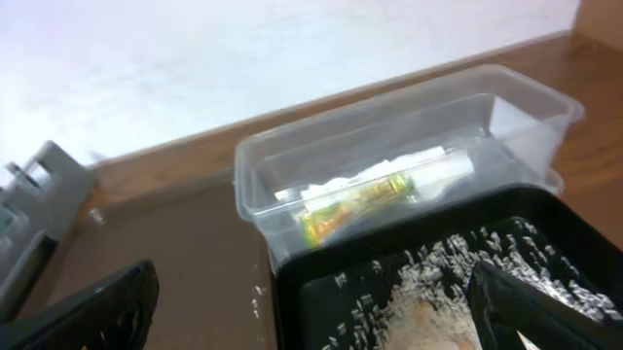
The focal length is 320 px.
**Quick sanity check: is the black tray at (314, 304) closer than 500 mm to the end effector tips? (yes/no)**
Yes

